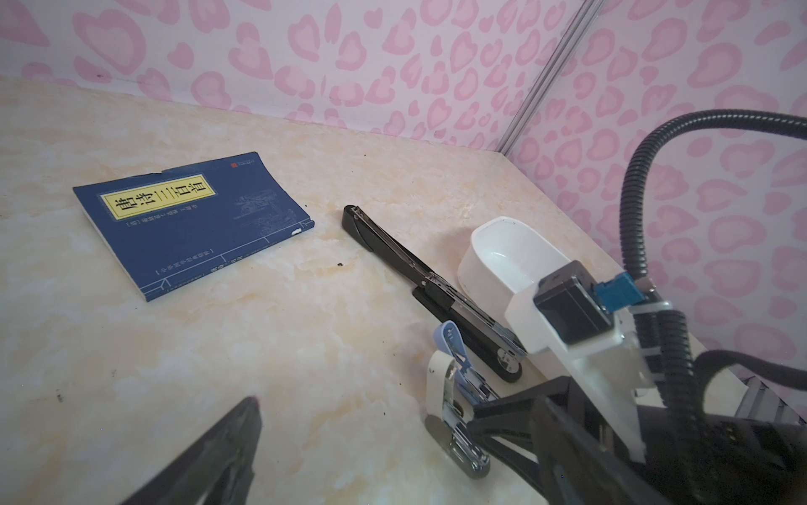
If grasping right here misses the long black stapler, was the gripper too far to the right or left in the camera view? Left.
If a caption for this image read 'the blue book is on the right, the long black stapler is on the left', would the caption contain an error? Yes.
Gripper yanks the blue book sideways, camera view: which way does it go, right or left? Right.
